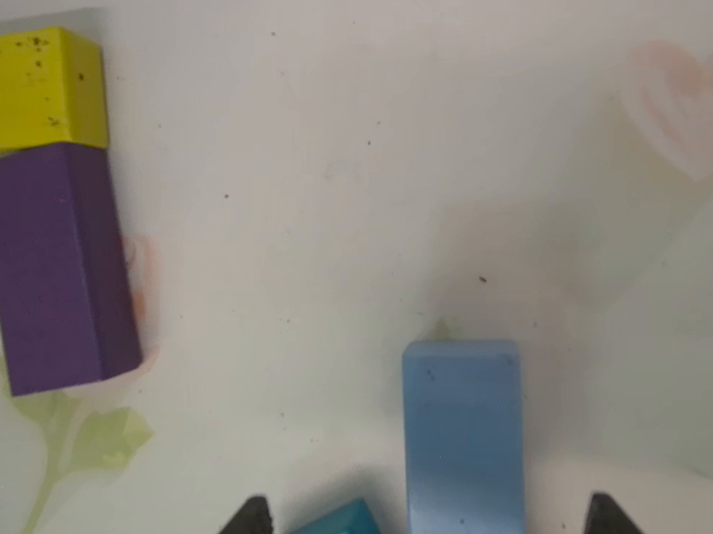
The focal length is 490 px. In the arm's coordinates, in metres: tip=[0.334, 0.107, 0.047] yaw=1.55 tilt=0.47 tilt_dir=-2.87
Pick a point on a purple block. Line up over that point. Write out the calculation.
Purple block: pixel (64, 301)
Spot straight below the gripper: (444, 450)
Error right in the picture ≈ -0.103 m
Error up in the picture ≈ 0.031 m
Picture right, in the arm's axes = (cos(yaw), sin(yaw)) = (cos(1.55), sin(1.55)) = (0.021, 1.000)
Picture up, in the arm's axes = (-sin(yaw), cos(yaw)) = (-1.000, 0.021)
Move = error right × picture right + error up × picture up = -0.103 × (0.021, 1.000) + 0.031 × (-1.000, 0.021) = (-0.033, -0.102) m
Goal = tip + move = (0.334, 0.107) + (-0.033, -0.102) = (0.301, 0.005) m
Distance to move = √((-0.033)² + (-0.102)²) = 0.107 m
Lined up already (within 0.02 m)? 0.107 ≥ 0.02, so no
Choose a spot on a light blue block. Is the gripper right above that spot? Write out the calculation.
Light blue block: pixel (461, 380)
Spot straight below the gripper: (444, 450)
Error right in the picture ≈ 0.004 m
Error up in the picture ≈ 0.016 m
Picture right, in the arm's axes = (cos(yaw), sin(yaw)) = (cos(1.55), sin(1.55)) = (0.021, 1.000)
Picture up, in the arm's axes = (-sin(yaw), cos(yaw)) = (-1.000, 0.021)
Move = error right × picture right + error up × picture up = 0.004 × (0.021, 1.000) + 0.016 × (-1.000, 0.021) = (-0.016, 0.004) m
Goal = tip + move = (0.334, 0.107) + (-0.016, 0.004) = (0.318, 0.111) m
Distance to move = √((-0.016)² + 0.004²) = 0.016 m
Lined up (within 0.02 m)? 0.016 < 0.02, so yes
